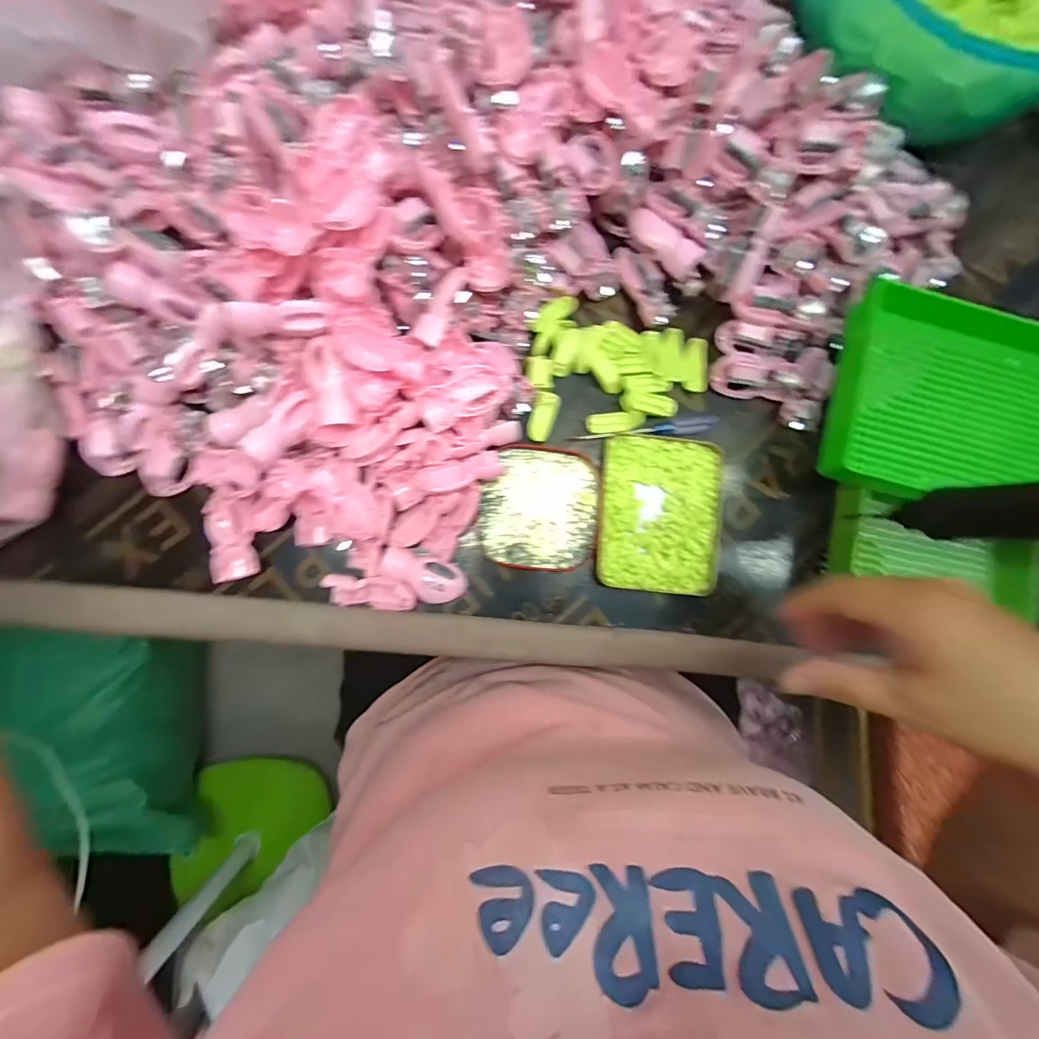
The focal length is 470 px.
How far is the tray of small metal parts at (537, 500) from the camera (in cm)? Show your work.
Edge pixels: (537, 446), (537, 571)
True span ≈ 10.4 cm
Span in pixels = 571 - 446 = 125 px
Distance from the camera = focal length · true span / span in pixels = 470 · 10.4 / 125 = 39.1 cm
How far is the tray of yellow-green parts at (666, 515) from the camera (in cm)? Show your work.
Edge pixels: (658, 436), (658, 594)
True span ≈ 13.1 cm
Span in pixels = 594 - 436 = 158 px
Distance from the camera = focal length · true span / span in pixels = 470 · 13.1 / 158 = 39.0 cm
